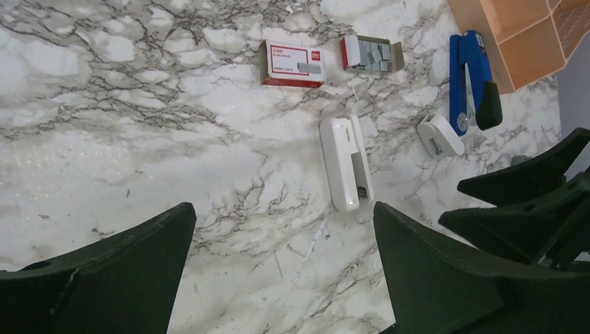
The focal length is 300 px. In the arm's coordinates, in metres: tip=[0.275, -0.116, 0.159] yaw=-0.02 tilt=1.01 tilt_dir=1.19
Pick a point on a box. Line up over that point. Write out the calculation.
Box: pixel (291, 62)
Spot straight below the gripper: (210, 198)
Gap right in the image ≈ 0.074 m
Gap up in the image ≈ 0.135 m
Image right, in the arm's axes = (cos(yaw), sin(yaw)) = (cos(-0.02), sin(-0.02)) = (1.000, -0.020)
Image up, in the arm's axes = (-sin(yaw), cos(yaw)) = (0.020, 1.000)
Move = gap right × image right + gap up × image up = 0.074 × (1.000, -0.020) + 0.135 × (0.020, 1.000) = (0.077, 0.134) m
New position = tip + move = (0.275, -0.116) + (0.077, 0.134) = (0.352, 0.018) m
Distance to move = √(0.077² + 0.134²) = 0.155 m
Lined up to begin with (within 0.02 m)? 0.155 ≥ 0.02, so no
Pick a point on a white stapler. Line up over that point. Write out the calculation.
White stapler: pixel (439, 137)
Spot straight below the gripper: (210, 198)
Gap right in the image ≈ 0.294 m
Gap up in the image ≈ 0.074 m
Image right, in the arm's axes = (cos(yaw), sin(yaw)) = (cos(-0.02), sin(-0.02)) = (1.000, -0.020)
Image up, in the arm's axes = (-sin(yaw), cos(yaw)) = (0.020, 1.000)
Move = gap right × image right + gap up × image up = 0.294 × (1.000, -0.020) + 0.074 × (0.020, 1.000) = (0.295, 0.068) m
New position = tip + move = (0.275, -0.116) + (0.295, 0.068) = (0.570, -0.048) m
Distance to move = √(0.295² + 0.068²) = 0.303 m
Lined up to begin with (within 0.02 m)? 0.303 ≥ 0.02, so no
